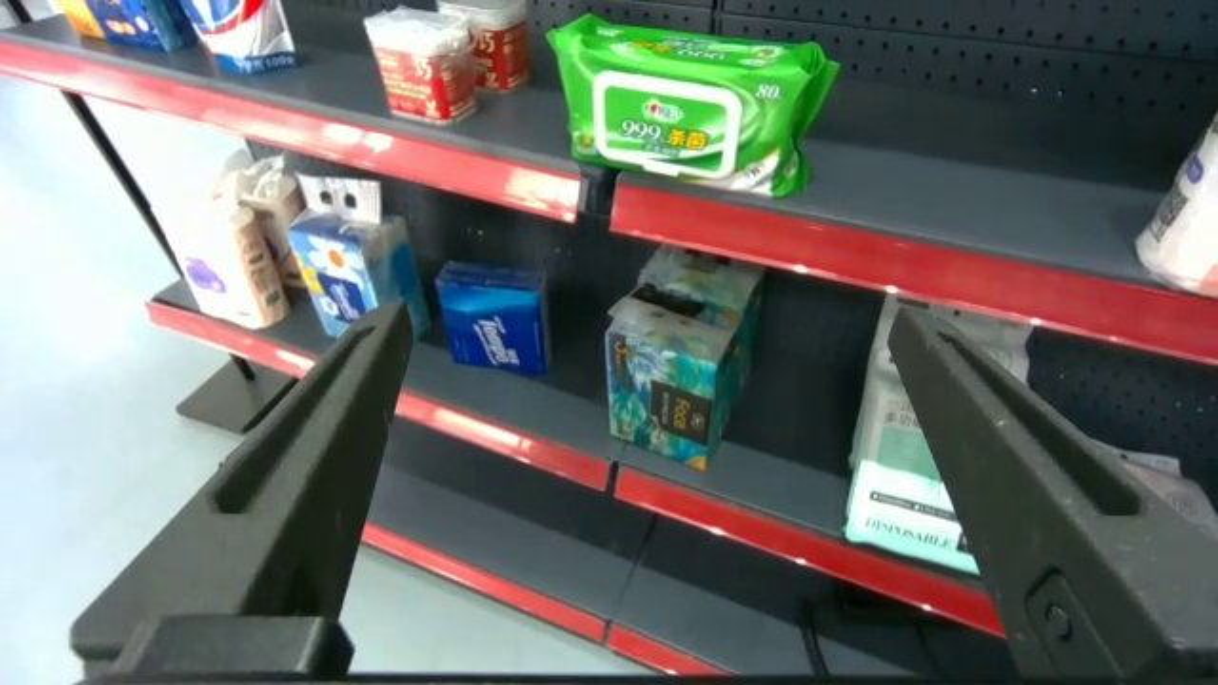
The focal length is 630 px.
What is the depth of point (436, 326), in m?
0.967
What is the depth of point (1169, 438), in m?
0.780
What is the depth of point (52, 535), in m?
1.221
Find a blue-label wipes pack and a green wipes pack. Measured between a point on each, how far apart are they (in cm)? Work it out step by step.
Blue-label wipes pack: pixel (242, 48), depth: about 66.4 cm
Green wipes pack: pixel (695, 105), depth: about 45.1 cm
Offset across the image: about 47.3 cm
Depth offset = 66.4 - 45.1 = 21.3 cm
Total distance = sqrt(offset across the image^2 + depth offset^2) = sqrt(47.3^2 + 21.3^2) = 51.9 cm
